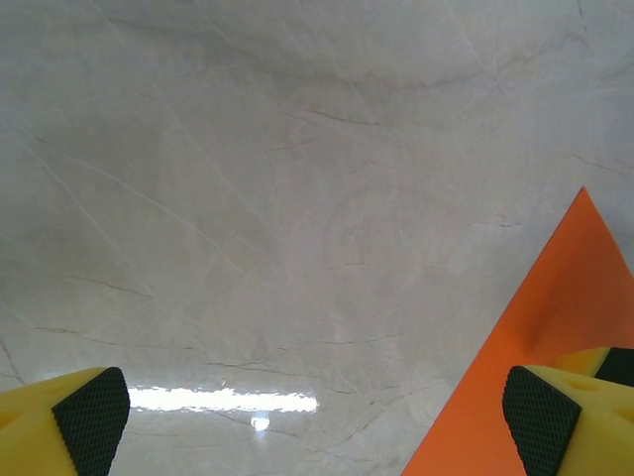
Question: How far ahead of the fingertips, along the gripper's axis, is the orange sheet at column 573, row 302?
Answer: 130 mm.

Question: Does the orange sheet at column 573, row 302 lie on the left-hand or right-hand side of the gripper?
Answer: Right.

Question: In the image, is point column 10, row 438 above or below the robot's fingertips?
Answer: Below.

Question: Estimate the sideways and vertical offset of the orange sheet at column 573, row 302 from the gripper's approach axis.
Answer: 163 mm right; 69 mm down.

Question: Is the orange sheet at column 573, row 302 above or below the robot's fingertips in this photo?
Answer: Above.

